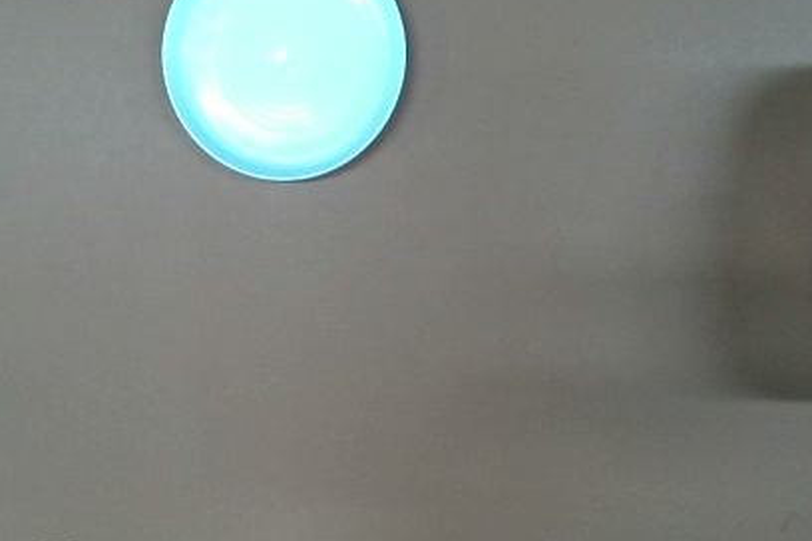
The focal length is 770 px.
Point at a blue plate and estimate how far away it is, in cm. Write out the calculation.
Position in the image: (285, 42)
Edges: (164, 53), (405, 53)
Apparent size = 405 - 164 = 241 px
Actual size ~ 18.3 cm
Depth = focal length * actual size / apparent size = 770 * 18.3 / 241 = 58.5 cm
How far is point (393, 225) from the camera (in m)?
0.609
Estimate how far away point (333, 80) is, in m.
0.588
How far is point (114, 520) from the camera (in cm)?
66.4
